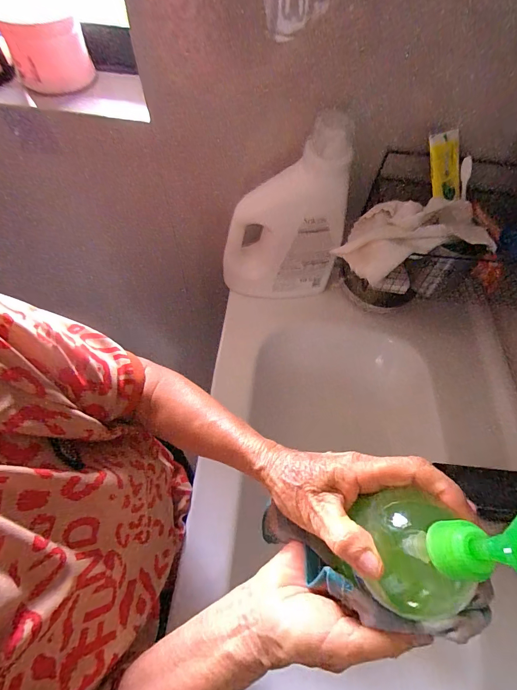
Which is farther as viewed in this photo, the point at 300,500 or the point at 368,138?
the point at 368,138

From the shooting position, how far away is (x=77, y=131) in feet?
1.588

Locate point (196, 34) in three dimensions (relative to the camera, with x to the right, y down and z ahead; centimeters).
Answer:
(-7.2, -36.9, 38.9)

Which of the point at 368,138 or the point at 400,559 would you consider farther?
the point at 368,138

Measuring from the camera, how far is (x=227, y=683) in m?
0.237

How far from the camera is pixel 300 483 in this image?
249 mm

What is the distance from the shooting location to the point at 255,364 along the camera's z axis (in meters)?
0.611

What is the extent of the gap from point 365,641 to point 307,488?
91mm

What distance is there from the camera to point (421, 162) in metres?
0.467

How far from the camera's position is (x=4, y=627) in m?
0.190

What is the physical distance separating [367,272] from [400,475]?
0.286 metres

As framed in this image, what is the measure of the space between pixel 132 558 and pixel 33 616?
0.129m

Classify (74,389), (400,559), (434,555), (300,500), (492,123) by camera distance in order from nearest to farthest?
(434,555), (400,559), (300,500), (74,389), (492,123)

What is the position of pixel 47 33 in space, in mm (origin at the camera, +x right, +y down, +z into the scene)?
(-268, -398, 422)

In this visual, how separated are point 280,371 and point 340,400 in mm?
116

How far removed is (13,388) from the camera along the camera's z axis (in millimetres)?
227

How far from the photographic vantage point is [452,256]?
1.392ft

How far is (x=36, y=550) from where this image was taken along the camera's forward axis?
217 mm

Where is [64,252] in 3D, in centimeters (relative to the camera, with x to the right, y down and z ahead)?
(-34.5, -16.6, 60.5)

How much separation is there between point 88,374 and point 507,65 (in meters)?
0.547

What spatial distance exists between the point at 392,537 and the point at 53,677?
0.228 metres

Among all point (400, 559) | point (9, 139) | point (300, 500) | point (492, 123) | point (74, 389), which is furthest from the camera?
point (9, 139)
